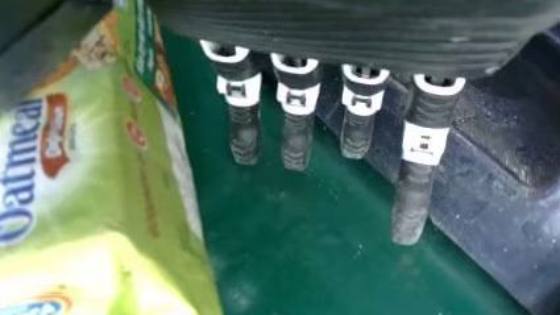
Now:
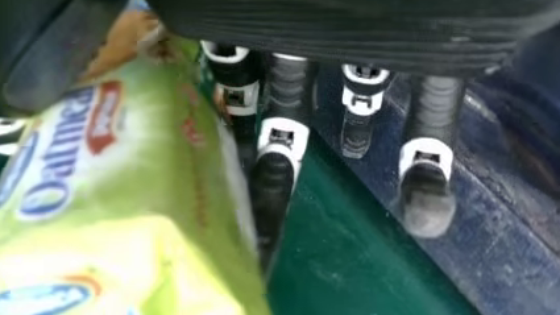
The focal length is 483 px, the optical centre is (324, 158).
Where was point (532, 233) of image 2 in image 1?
[459, 133]
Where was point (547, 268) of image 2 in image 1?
[476, 165]
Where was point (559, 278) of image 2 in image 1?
[488, 174]
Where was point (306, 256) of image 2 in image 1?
[253, 183]
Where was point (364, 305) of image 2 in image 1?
[313, 219]
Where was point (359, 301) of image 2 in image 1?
[307, 216]
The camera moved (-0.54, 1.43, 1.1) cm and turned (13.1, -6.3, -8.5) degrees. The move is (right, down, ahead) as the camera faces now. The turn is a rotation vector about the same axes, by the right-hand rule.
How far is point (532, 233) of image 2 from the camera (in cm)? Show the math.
In image 1: (459, 133)
Lens distortion: too large to triangulate
Depth ≈ 17.3 cm
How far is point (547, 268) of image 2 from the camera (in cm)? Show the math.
In image 1: (476, 165)
Lens distortion: too large to triangulate
Depth ≈ 16.6 cm
